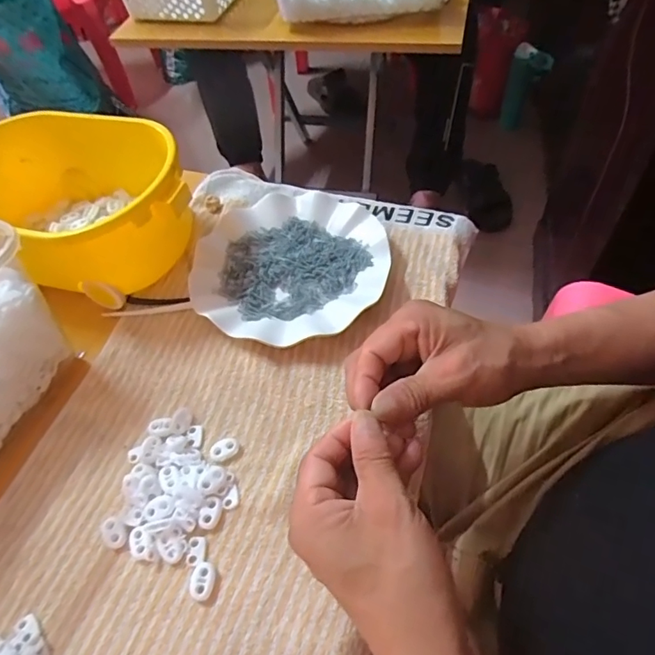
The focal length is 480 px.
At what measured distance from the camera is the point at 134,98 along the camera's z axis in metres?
1.661

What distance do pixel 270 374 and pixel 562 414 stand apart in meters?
0.241

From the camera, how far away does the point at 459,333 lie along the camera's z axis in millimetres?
300

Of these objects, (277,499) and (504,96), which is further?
(504,96)

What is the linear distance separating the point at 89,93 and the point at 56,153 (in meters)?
0.932

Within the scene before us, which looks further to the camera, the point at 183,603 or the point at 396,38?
the point at 396,38

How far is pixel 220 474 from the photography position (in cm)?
35.1

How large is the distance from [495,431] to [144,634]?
0.990 ft

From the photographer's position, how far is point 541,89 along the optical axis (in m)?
1.236

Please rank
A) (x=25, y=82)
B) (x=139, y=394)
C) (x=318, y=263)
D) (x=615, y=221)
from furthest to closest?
(x=25, y=82) → (x=615, y=221) → (x=318, y=263) → (x=139, y=394)

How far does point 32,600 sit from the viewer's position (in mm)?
323

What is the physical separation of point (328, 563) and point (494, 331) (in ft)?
0.567

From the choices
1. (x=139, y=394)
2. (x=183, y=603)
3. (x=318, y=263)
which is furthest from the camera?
(x=318, y=263)

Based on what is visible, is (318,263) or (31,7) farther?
(31,7)

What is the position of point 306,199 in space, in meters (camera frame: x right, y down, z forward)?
(-0.022, -0.133, 0.502)

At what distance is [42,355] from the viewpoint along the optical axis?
0.388 m

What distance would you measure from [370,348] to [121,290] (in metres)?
0.269

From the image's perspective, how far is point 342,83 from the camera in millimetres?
1495

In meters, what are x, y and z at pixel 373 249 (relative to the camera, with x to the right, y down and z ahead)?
(0.044, -0.074, 0.455)

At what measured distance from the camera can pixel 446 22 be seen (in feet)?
2.514

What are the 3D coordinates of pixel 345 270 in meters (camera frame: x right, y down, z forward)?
(0.017, -0.053, 0.450)

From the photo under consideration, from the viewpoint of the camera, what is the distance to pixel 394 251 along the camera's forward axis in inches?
18.56

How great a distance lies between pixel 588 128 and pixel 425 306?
1188 millimetres
